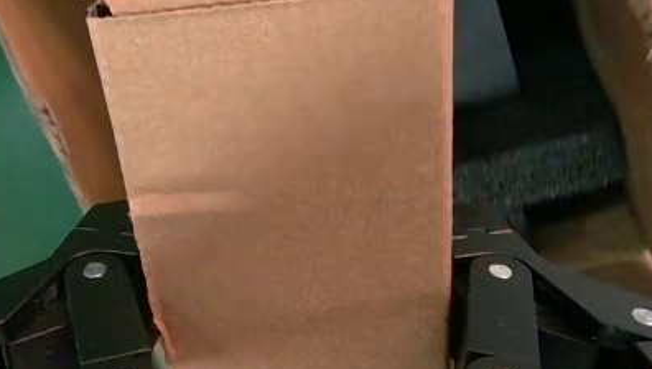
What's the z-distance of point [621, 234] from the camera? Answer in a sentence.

The camera is separated from point [621, 234] by 0.525 m.

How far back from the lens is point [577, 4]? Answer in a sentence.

Point [577, 4] lies at roughly 0.549 m from the camera.

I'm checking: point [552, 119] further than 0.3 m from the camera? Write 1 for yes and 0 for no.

1

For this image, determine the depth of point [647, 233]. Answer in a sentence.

Point [647, 233] lies at roughly 0.490 m from the camera.

